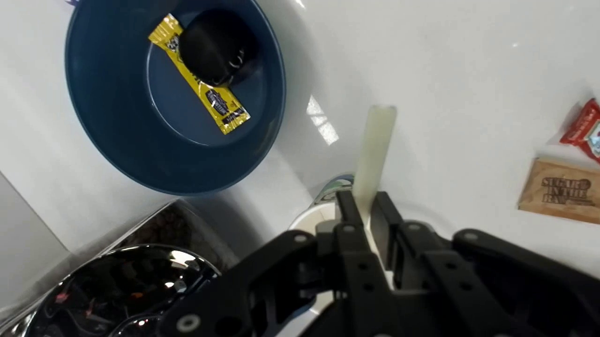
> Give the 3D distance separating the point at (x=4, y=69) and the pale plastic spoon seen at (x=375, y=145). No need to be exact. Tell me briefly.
My estimate is 41 cm.
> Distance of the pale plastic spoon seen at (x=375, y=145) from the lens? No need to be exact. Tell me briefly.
15 cm or so.
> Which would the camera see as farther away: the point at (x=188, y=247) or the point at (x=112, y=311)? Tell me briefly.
Probably the point at (x=188, y=247).
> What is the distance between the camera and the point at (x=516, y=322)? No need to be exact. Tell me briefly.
The depth is 8 cm.
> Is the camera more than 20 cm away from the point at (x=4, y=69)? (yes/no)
yes
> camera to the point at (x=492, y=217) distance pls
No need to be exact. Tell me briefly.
It's 31 cm away.
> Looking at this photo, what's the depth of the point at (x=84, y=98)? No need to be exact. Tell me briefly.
The camera is 28 cm from the point at (x=84, y=98).
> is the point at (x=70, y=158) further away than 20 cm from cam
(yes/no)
yes
